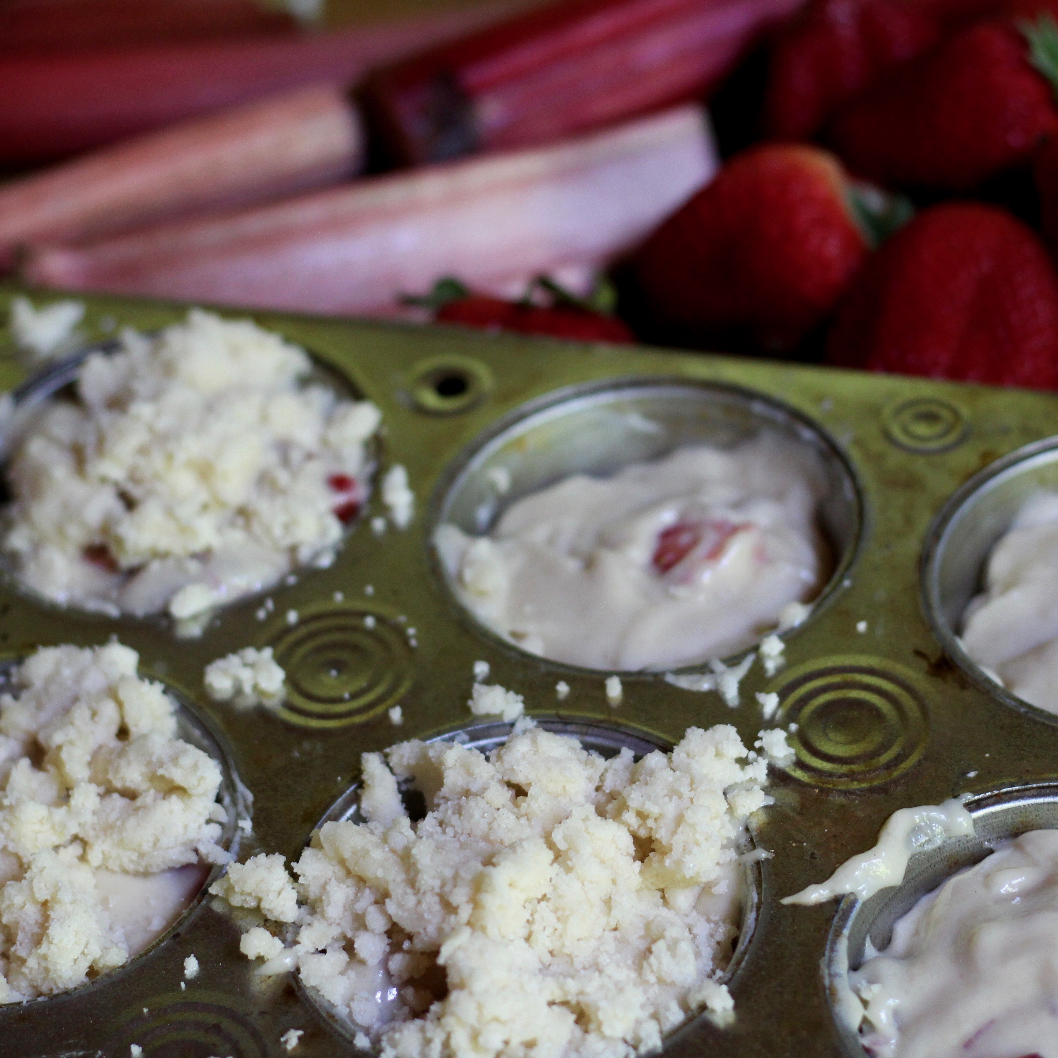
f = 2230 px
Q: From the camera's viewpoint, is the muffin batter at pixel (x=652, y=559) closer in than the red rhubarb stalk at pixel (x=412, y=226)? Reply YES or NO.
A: YES
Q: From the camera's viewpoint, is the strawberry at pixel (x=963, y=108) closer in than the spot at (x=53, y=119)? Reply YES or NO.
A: YES
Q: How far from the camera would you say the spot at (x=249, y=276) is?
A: Approximately 44.5 cm
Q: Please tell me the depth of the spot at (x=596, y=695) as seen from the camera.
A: Approximately 32.0 cm
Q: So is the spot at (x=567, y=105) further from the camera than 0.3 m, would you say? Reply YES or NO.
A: YES
